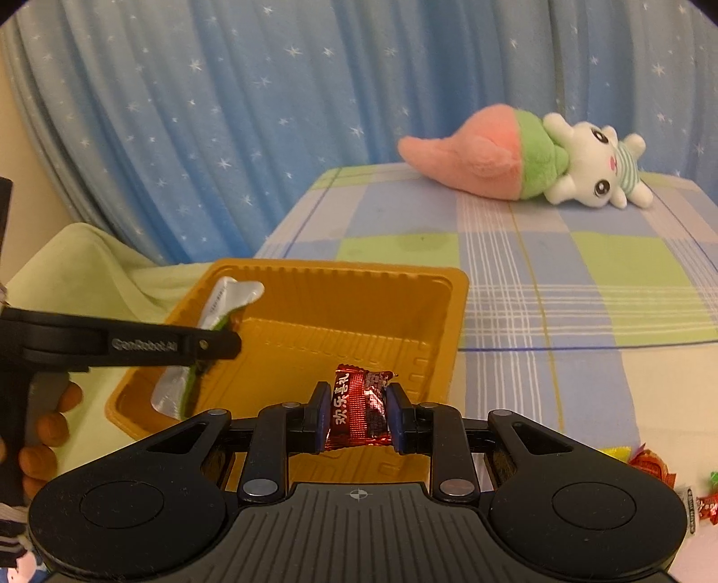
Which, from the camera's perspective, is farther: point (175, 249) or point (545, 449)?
point (175, 249)

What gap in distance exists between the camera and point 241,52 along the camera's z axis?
1.716 feet

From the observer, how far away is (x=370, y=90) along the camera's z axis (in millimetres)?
557

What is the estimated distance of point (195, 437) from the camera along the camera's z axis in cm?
8.0

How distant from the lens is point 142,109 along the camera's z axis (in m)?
0.660

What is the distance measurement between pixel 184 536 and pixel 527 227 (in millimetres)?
439

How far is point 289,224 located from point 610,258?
0.457 m

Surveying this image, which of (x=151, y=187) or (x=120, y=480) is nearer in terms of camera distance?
(x=120, y=480)

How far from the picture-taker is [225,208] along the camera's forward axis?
878mm

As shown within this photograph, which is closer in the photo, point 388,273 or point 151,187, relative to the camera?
point 388,273

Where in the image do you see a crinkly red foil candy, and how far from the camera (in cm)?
(359, 415), 13.4 cm

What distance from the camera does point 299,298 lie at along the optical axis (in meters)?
0.329

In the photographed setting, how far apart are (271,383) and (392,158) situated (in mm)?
548

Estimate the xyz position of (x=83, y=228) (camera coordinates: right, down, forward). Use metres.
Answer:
(-0.934, -0.277, 0.831)

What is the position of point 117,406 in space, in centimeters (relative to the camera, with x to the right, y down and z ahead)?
(-21.5, 8.6, 23.6)

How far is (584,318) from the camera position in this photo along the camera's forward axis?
0.267 m

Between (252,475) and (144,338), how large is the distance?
0.088 metres

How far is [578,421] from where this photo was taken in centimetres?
20.7
